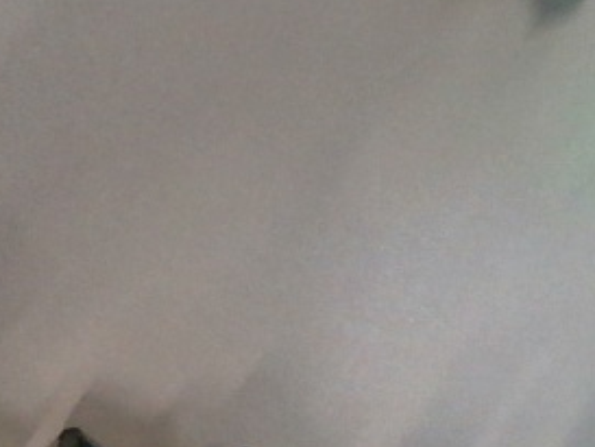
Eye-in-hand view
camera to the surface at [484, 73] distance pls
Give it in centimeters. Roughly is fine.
The surface at [484, 73] sits about 31 cm away.
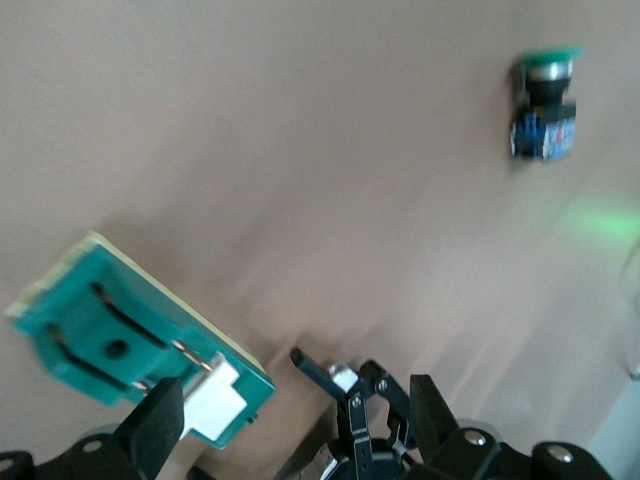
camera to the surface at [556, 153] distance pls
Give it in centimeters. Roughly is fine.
The surface at [556, 153] sits about 29 cm away.
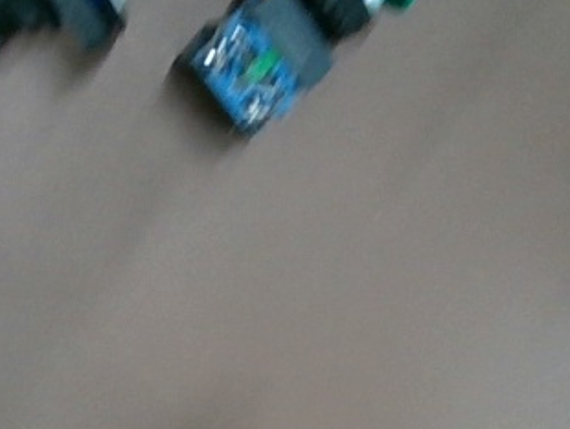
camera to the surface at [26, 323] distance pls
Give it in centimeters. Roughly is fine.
The surface at [26, 323] sits about 25 cm away.
